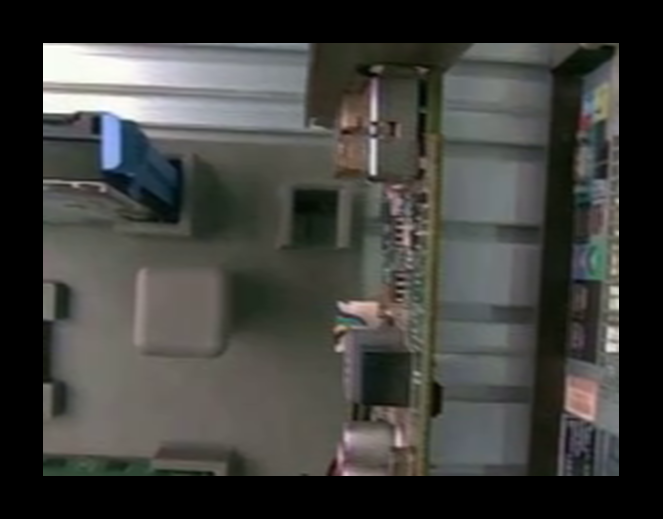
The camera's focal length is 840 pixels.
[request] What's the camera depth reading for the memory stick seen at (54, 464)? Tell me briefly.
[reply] Roughly 38.3 centimetres from the viewpoint.
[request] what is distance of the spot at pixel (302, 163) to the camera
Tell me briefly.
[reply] The depth is 40.9 centimetres.
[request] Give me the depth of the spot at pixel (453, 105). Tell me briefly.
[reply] Looks like 41.8 centimetres.
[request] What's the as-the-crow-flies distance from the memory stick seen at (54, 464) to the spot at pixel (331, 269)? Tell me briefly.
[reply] Best guess: 16.0 centimetres.
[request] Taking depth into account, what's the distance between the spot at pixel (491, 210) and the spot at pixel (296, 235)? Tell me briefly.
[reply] Approximately 10.4 centimetres.
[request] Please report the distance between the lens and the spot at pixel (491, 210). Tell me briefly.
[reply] 41.7 centimetres.
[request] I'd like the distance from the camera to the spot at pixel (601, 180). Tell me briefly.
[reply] Approximately 37.2 centimetres.
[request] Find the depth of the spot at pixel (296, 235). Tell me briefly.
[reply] Somewhere near 37.4 centimetres.
